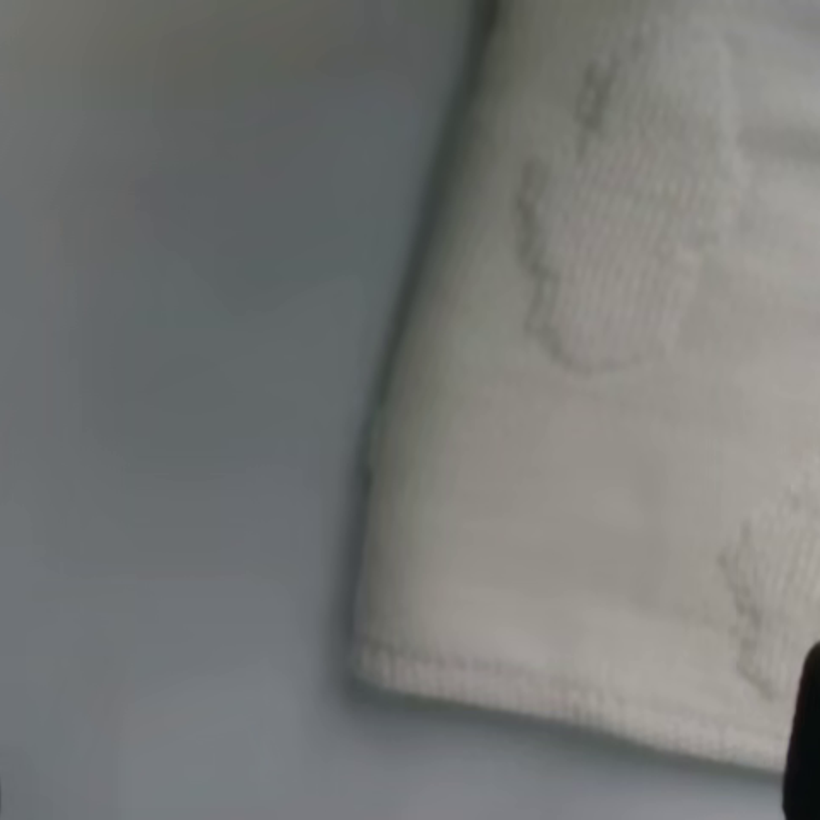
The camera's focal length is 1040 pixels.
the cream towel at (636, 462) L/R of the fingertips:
right
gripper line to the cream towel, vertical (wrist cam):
up 0.4 cm
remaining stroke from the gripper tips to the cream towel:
4.7 cm
